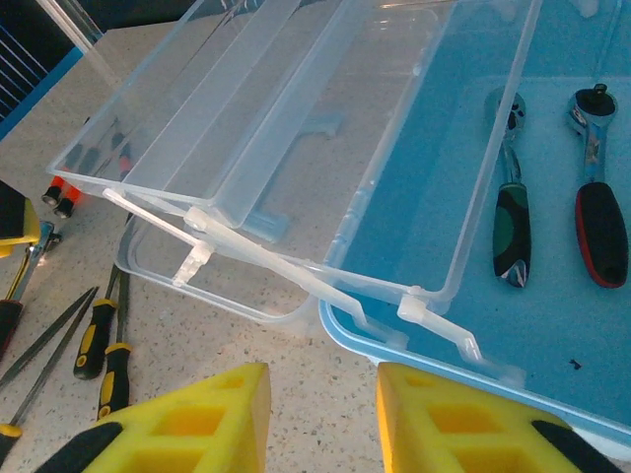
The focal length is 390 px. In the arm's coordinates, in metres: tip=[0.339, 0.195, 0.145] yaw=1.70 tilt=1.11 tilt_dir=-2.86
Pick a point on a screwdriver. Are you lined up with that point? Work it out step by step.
Screwdriver: pixel (114, 388)
Spot straight below the gripper: (398, 453)
Gap right in the image ≈ -0.179 m
Gap up in the image ≈ 0.042 m
Image right, in the arm's axes = (cos(yaw), sin(yaw)) = (cos(1.70), sin(1.70)) = (-0.129, 0.992)
Image up, in the arm's axes = (-sin(yaw), cos(yaw)) = (-0.992, -0.129)
Move = gap right × image right + gap up × image up = -0.179 × (-0.129, 0.992) + 0.042 × (-0.992, -0.129) = (-0.019, -0.183) m
New position = tip + move = (0.339, 0.195) + (-0.019, -0.183) = (0.320, 0.012) m
Distance to move = √((-0.019)² + (-0.183)²) = 0.184 m
Lined up (within 0.02 m)? 0.184 ≥ 0.02, so no
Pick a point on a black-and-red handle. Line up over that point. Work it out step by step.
Black-and-red handle: pixel (601, 231)
Spot straight below the gripper: (398, 453)
Gap right in the image ≈ 0.124 m
Gap up in the image ≈ 0.098 m
Image right, in the arm's axes = (cos(yaw), sin(yaw)) = (cos(1.70), sin(1.70)) = (-0.129, 0.992)
Image up, in the arm's axes = (-sin(yaw), cos(yaw)) = (-0.992, -0.129)
Move = gap right × image right + gap up × image up = 0.124 × (-0.129, 0.992) + 0.098 × (-0.992, -0.129) = (-0.113, 0.110) m
New position = tip + move = (0.339, 0.195) + (-0.113, 0.110) = (0.226, 0.305) m
Distance to move = √((-0.113)² + 0.110²) = 0.158 m
Already lined up (within 0.02 m)? 0.158 ≥ 0.02, so no
